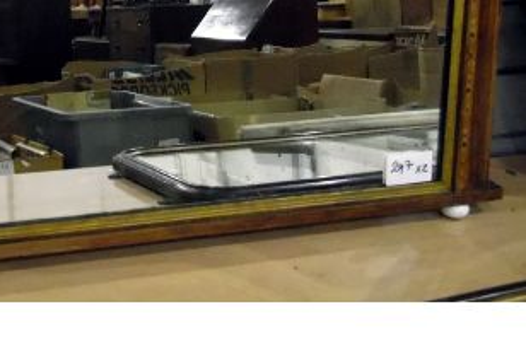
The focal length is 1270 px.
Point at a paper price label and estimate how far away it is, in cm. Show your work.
Location: (409, 168)
Edge pixels: (385, 171), (431, 163)
Apparent size = √((431 - 385)² + (171 - 163)²) = 47 px
True size ≈ 7.0 cm
Depth = focal length · true size / apparent size = 1270 · 7.0 / 47 = 189.1 cm
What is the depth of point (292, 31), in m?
2.59
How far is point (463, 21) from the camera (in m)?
1.89
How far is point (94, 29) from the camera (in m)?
2.42
